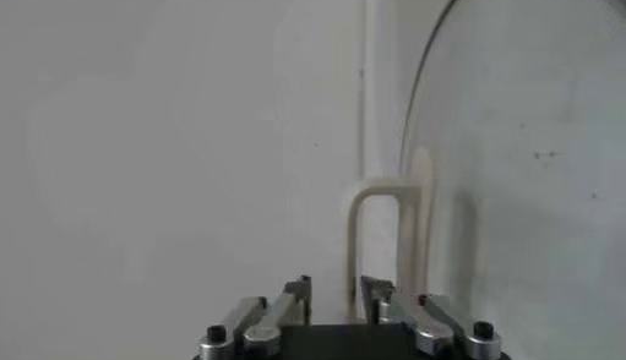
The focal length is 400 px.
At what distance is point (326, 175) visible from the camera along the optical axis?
0.629 m

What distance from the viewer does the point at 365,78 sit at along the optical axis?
1.918 ft

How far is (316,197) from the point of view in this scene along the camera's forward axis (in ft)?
2.080

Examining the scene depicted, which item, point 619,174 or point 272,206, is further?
point 272,206

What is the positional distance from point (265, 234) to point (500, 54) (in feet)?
1.639

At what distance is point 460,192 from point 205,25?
1.579 feet

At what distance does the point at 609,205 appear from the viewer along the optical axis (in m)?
0.128

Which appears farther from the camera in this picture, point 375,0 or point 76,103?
point 76,103

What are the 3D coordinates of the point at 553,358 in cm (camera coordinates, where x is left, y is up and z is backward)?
(-9.6, -7.1, -15.6)

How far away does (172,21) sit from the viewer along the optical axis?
587 millimetres

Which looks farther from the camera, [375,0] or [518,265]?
[375,0]

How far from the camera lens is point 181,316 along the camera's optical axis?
26.13 inches

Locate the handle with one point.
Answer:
(387, 222)

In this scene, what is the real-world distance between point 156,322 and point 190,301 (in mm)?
70

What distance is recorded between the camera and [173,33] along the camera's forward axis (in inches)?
23.24

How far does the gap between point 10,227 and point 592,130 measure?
754mm

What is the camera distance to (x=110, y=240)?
640 millimetres

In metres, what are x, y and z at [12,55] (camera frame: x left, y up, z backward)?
(0.427, 0.176, -0.576)
